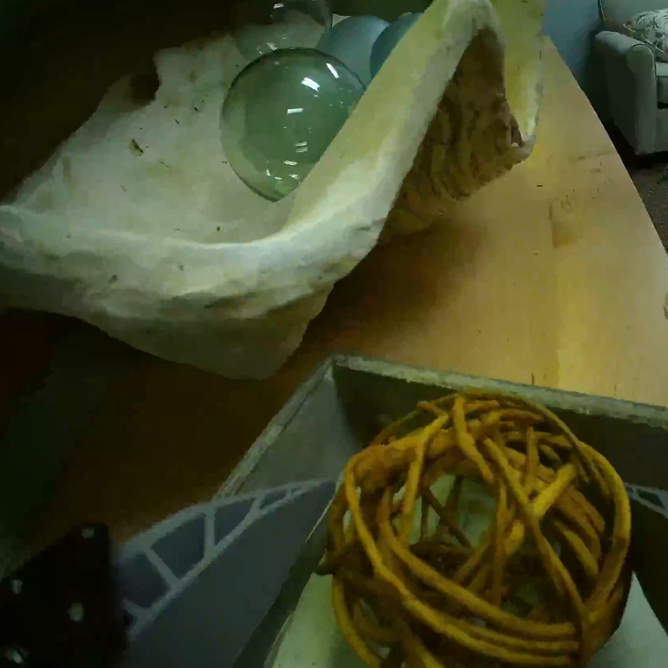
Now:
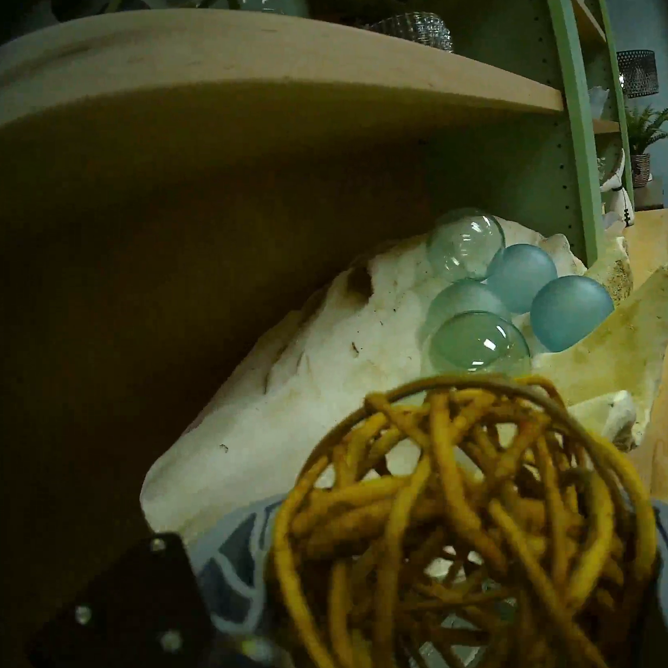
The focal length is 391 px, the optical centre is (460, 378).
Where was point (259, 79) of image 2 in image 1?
out of view
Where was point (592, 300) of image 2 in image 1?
hidden
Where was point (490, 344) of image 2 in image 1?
[313, 84]
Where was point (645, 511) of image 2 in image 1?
on the gripper
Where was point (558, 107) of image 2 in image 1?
out of view
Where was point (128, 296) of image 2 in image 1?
out of view
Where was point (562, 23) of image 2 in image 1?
out of view
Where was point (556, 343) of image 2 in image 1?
hidden
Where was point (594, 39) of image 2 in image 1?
out of view
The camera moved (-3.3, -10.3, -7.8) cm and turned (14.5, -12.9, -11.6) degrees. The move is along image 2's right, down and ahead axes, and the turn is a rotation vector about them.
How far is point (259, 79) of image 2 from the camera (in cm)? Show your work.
Match in image 1: out of view, so can't triangulate
Depth by eye ≈ 12.3 cm
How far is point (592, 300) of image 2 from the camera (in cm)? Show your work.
Match in image 1: hidden, so can't triangulate
Depth by eye ≈ 38.8 cm
